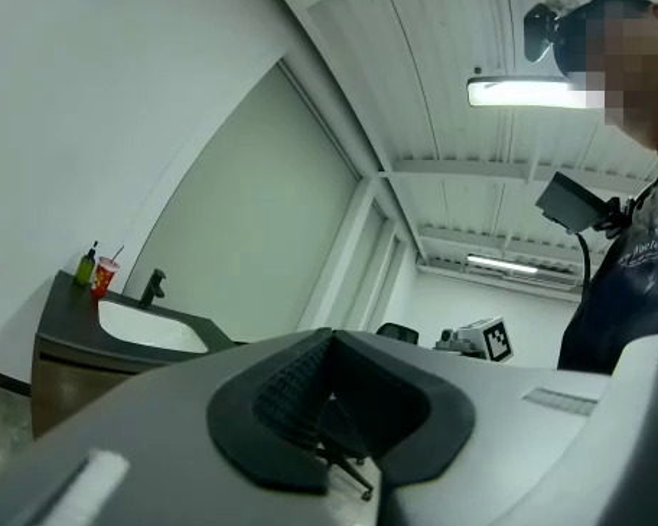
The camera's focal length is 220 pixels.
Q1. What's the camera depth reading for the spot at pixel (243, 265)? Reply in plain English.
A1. 146 centimetres.

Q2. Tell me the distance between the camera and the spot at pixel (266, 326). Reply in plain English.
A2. 176 centimetres, roughly.

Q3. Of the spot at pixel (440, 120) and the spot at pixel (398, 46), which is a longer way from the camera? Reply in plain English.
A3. It would be the spot at pixel (440, 120).

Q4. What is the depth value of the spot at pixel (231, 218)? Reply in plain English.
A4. 129 centimetres or so.

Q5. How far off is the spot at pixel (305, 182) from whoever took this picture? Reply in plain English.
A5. Estimated at 172 centimetres.

